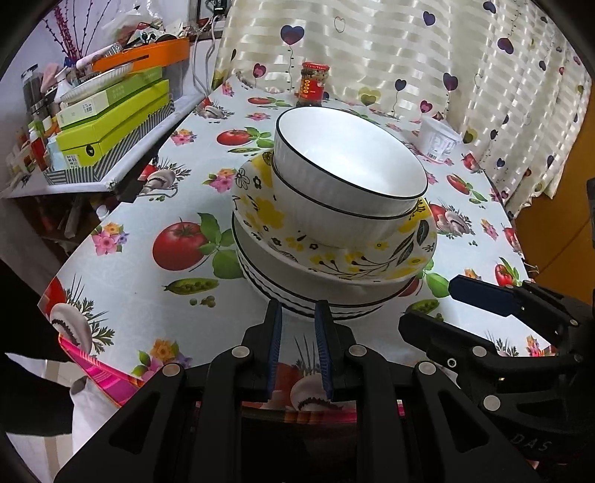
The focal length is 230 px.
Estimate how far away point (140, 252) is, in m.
0.218
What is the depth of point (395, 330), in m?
0.202
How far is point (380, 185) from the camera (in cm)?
18.9
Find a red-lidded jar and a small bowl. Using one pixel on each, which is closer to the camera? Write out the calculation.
Red-lidded jar: at (315, 74), depth ≈ 41.0 cm
Small bowl: at (333, 227), depth ≈ 14.1 cm
Compare the depths: 14.1 < 41.0
Answer: small bowl
